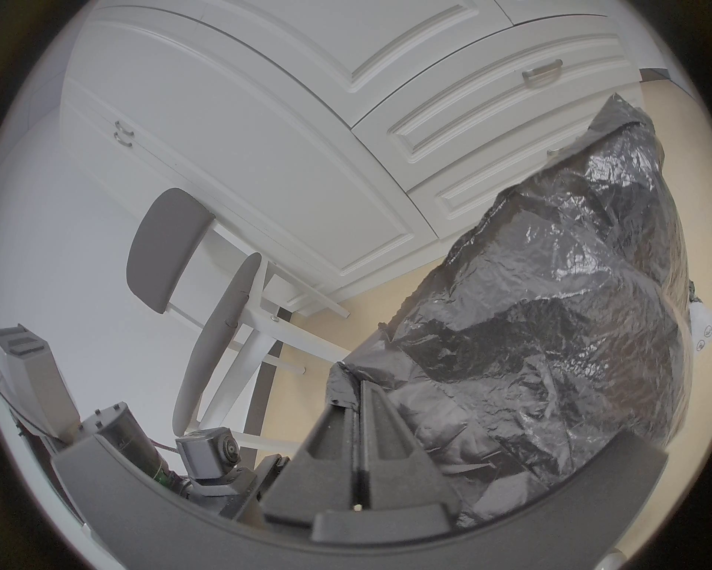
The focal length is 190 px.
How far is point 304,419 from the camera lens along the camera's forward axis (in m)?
0.632

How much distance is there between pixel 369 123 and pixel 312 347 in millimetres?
427

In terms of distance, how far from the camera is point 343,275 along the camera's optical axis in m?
0.701

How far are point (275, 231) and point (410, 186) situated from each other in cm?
40.9

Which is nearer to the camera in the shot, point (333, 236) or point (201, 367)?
point (201, 367)

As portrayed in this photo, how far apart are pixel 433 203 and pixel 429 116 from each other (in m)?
0.203

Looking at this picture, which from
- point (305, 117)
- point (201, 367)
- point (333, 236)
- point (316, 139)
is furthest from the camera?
point (333, 236)

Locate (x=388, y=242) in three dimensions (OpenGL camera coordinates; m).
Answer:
(0.099, 0.127, -0.555)

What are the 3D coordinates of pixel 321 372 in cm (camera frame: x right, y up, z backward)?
(-13.2, -34.1, -70.8)

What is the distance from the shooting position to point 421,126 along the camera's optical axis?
29.0 centimetres

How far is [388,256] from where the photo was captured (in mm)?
599

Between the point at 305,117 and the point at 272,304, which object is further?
the point at 272,304

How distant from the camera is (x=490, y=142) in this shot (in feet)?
0.933

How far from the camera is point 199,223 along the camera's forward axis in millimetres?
443

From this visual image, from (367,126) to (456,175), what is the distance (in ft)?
0.717

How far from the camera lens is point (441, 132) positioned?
29.2 centimetres

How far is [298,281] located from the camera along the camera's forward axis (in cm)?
64.5

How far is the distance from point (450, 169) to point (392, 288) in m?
0.427

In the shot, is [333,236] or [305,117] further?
[333,236]

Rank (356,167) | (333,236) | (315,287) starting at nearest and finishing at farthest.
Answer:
(356,167) → (333,236) → (315,287)

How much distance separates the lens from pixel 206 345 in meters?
0.227

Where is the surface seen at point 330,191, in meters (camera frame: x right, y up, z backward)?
(-0.061, 0.229, -0.437)

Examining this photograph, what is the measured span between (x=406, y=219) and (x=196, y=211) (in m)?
0.592
